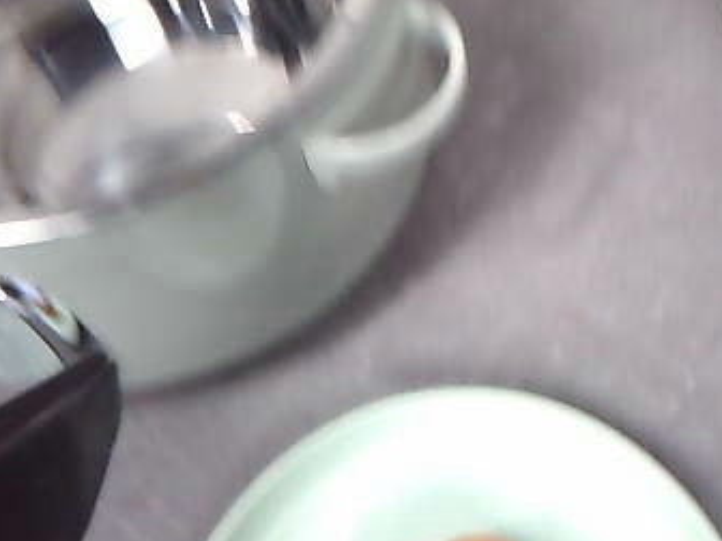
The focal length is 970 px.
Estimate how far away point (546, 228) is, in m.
0.435
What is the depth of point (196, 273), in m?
0.331
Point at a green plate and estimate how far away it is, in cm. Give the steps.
Location: (411, 473)
Edge pixels: (220, 528), (710, 528)
Size in the image = 710 - 220 = 490 px
Real size ~ 17.0 cm
Distance from the camera = focal length * real size / size in the image = 970 * 17.0 / 490 = 33.7 cm
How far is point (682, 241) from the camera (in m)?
0.426
